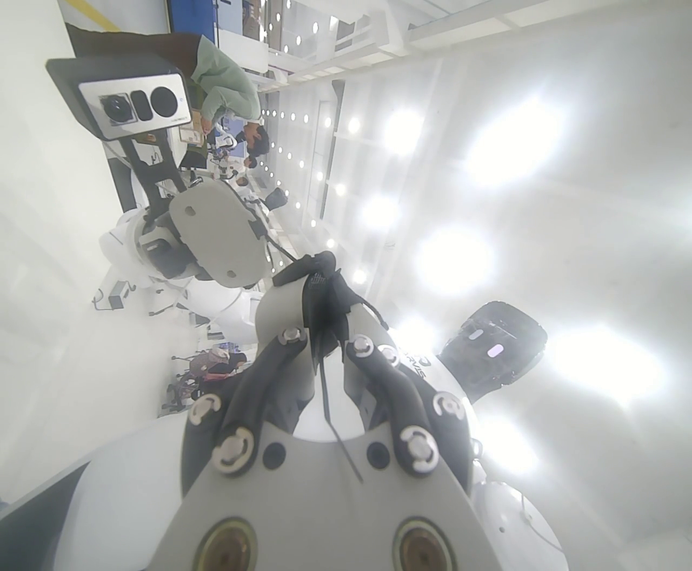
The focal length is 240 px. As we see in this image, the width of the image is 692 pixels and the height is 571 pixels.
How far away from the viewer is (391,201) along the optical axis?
14.657ft

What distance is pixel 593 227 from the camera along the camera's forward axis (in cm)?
224.9

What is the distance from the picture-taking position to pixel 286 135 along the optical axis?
6.75m

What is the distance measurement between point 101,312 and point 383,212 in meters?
4.24

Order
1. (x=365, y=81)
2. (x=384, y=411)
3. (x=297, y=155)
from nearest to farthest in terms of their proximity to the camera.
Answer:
(x=384, y=411), (x=365, y=81), (x=297, y=155)

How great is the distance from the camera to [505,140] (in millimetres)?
2896

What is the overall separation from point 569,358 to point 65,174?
3621 mm

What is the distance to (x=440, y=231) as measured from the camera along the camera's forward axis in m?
3.74

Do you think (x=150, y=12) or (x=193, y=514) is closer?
(x=193, y=514)

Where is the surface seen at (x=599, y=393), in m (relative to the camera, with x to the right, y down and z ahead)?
(2.500, 1.034, 2.256)

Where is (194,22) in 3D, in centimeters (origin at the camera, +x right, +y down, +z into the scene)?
(-245.9, -462.9, 427.5)

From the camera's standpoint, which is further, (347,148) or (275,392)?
(347,148)

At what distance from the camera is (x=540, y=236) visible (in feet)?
8.62

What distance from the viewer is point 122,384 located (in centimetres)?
200.7

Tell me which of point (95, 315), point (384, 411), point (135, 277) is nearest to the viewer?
point (384, 411)

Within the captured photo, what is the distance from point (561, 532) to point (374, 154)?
5833 mm

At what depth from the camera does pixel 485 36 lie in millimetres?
3051

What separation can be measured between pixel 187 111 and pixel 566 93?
12.302 feet

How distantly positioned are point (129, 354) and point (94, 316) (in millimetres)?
592

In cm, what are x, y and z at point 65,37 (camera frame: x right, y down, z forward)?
(-46.0, -42.3, 41.4)

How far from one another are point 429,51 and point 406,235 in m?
2.75

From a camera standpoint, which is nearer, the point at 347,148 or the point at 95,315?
the point at 95,315

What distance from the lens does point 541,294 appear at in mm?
2638
